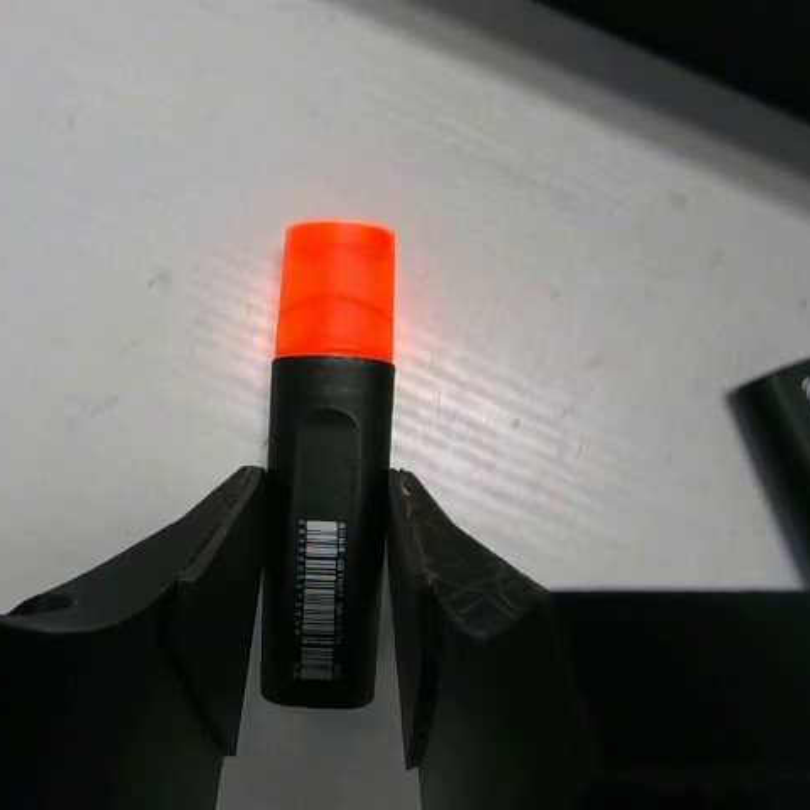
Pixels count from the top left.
How much approach distance remains between the fingertips and the orange-capped highlighter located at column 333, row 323? Use cm.
=> 2.2 cm
Exercise: find the lateral displacement from the fingertips to the orange-capped highlighter. Use cm.
=> right by 0.2 cm
